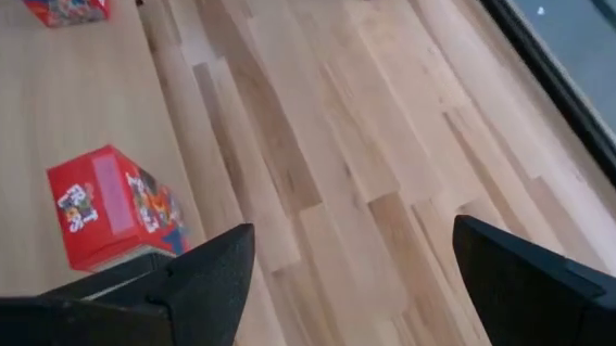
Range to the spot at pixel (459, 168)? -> About 16.0 inches.
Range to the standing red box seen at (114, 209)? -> About 8.8 inches.
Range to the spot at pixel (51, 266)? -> About 13.3 inches.
